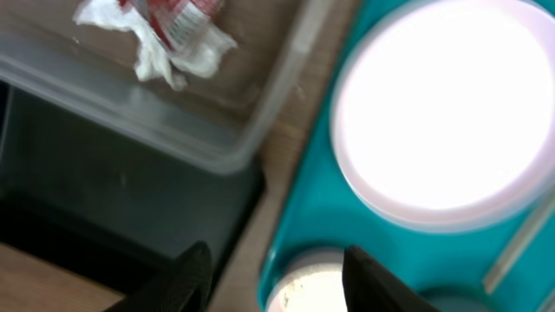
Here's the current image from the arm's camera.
Of the point at (16, 183) and the point at (44, 55), which has the smaller depth? Answer: The point at (44, 55) is closer to the camera.
Tell me how far it is between the point at (21, 158) and the point at (286, 218). No need to be exact. Answer: Estimated: 274 millimeters.
closest to cam between the point at (249, 112) and the point at (357, 264)? Answer: The point at (357, 264), by the look of it.
What distance is the point at (286, 218) from the camera at? No need to be exact. Answer: I'd estimate 280 millimeters.
How far is the point at (21, 158) beyond the point at (248, 44) as seen from the camera? No need to be exact. Answer: Estimated 43 millimeters.
Work out how far the point at (248, 44) is from the point at (357, 264). No need to be exact. Answer: That's roughly 207 millimeters.
In the actual world, the point at (249, 112) is how far from the point at (44, 55)? No need to be exact. Answer: roughly 188 millimeters
